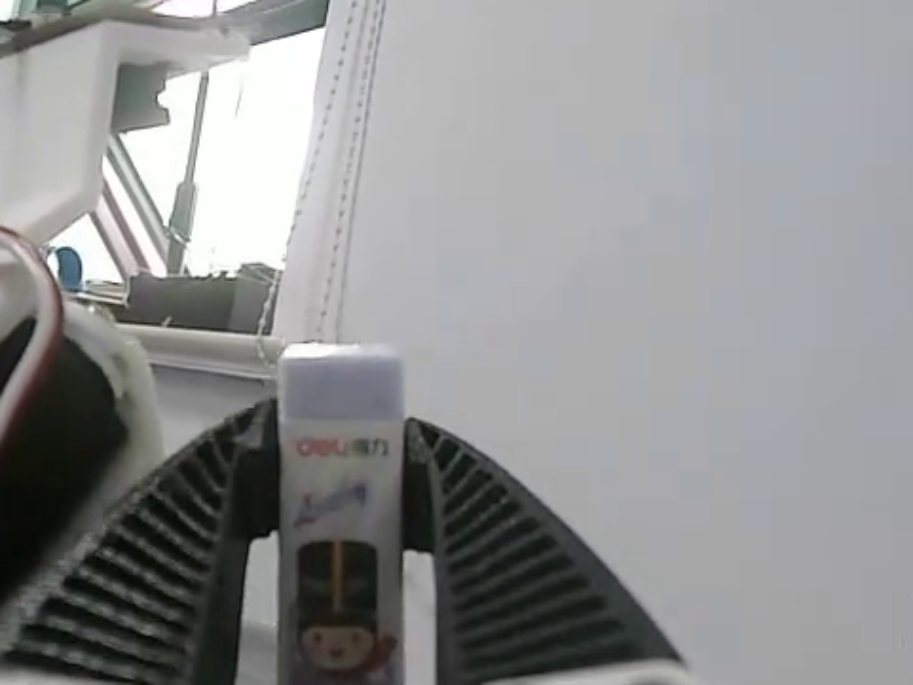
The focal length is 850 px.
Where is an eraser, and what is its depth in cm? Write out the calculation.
Position in the image: (340, 543)
Endpoints: (279, 527), (401, 527)
Span in pixels = 401 - 279 = 122 px
Actual span: about 1.8 cm
Depth = focal length * actual span / span in pixels = 850 * 1.8 / 122 = 12.5 cm
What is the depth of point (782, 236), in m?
0.450
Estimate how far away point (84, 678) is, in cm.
7.7
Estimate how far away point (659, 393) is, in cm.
47.6
